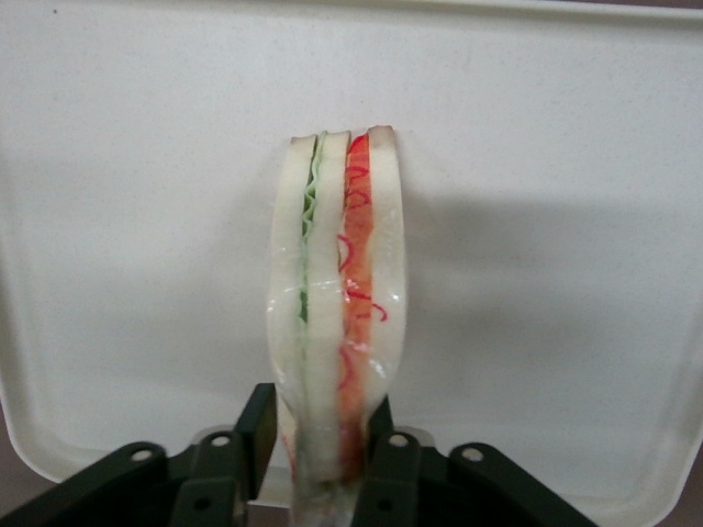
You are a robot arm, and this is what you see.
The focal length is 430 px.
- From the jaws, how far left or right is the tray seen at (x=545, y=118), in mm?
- right 95 millimetres
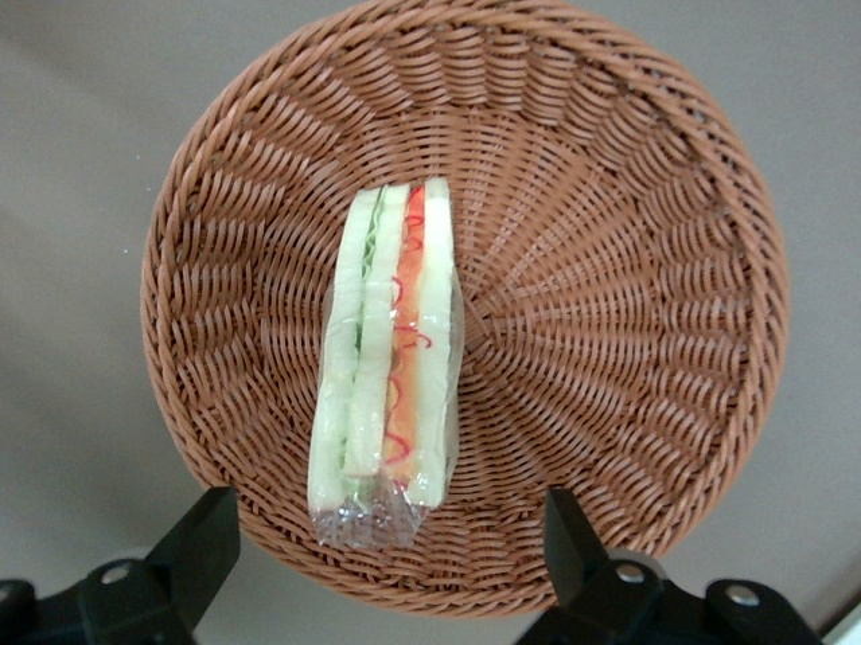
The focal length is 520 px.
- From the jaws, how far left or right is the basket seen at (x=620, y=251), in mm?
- right 106 millimetres
